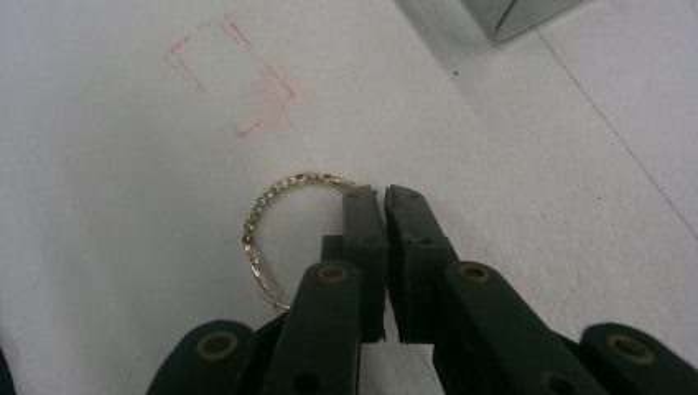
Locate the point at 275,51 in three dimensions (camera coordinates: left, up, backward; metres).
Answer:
(0.026, 0.051, -0.126)

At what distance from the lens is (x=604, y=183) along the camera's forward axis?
0.371ft

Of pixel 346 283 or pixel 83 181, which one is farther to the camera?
pixel 83 181

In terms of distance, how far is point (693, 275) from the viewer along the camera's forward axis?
0.107 metres

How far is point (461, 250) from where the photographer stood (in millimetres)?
109

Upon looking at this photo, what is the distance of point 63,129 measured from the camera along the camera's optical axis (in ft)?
0.399

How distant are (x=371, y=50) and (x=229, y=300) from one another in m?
0.095

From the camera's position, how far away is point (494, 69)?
12.2 centimetres

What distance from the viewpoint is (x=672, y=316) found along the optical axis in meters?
0.104

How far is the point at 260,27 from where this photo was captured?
128 millimetres

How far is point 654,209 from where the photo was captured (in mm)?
111

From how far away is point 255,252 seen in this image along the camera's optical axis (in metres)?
0.111

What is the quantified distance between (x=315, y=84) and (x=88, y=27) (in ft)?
0.286

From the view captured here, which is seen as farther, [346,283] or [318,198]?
[318,198]

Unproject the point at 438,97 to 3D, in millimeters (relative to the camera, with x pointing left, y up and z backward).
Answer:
(-30, 33, -120)

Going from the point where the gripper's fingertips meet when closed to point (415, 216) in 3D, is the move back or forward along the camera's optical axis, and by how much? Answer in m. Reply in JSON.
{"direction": "back", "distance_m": 0.030}

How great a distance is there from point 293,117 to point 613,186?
105 millimetres

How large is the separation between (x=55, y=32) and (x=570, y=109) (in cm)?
18.4

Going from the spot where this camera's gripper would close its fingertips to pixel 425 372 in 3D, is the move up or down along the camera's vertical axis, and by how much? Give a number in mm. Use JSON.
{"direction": "down", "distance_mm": 44}

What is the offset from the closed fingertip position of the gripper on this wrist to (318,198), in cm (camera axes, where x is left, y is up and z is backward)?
(1.8, 0.6, -0.2)

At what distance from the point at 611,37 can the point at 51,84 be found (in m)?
0.197

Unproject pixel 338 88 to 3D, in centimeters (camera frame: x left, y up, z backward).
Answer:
(0.3, 3.7, -12.2)

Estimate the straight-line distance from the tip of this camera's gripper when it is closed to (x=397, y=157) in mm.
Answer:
21

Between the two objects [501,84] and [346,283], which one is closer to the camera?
[346,283]

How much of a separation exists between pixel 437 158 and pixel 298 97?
5.1cm
